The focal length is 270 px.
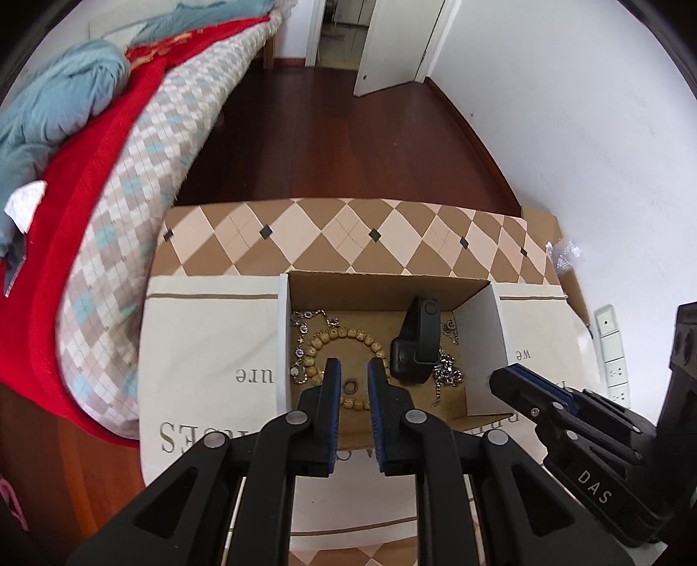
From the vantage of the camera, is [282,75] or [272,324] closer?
[272,324]

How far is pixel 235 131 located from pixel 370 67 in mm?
857

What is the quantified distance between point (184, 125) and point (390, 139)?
1035 mm

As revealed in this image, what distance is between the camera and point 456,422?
21.2 cm

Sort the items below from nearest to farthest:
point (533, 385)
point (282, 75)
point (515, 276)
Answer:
point (533, 385), point (515, 276), point (282, 75)

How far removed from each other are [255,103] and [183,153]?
1148 mm

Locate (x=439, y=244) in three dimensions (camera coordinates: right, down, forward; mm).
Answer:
(109, -62, 312)

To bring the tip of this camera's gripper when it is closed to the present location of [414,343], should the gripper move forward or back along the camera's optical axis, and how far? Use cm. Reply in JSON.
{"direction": "forward", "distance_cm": 8.5}

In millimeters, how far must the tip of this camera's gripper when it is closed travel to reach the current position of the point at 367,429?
119

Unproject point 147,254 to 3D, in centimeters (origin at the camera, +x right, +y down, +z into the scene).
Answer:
(-26.5, -5.3, 27.3)

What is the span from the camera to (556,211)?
794 mm

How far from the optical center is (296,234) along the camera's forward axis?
28.1cm

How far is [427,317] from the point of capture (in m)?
0.209

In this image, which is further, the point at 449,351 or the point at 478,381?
the point at 449,351

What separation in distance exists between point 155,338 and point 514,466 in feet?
0.931

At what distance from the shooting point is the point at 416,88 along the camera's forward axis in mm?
1538

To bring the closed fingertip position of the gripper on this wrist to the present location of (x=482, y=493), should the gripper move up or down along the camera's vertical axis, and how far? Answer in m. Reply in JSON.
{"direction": "down", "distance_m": 0.017}

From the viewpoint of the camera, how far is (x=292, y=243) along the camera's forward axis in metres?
0.276

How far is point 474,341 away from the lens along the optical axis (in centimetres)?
23.7

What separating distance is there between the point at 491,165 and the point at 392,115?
611 millimetres

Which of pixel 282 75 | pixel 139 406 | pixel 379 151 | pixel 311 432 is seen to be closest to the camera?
pixel 311 432

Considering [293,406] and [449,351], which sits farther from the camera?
[449,351]

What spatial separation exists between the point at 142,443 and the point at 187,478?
21.7 cm

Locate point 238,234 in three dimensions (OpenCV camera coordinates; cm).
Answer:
(-12.3, -6.6, 26.9)

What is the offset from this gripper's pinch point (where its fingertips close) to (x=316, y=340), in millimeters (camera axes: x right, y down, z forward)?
(-30, 5, 102)

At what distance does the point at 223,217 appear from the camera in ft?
0.896

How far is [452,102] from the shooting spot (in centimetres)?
136.7
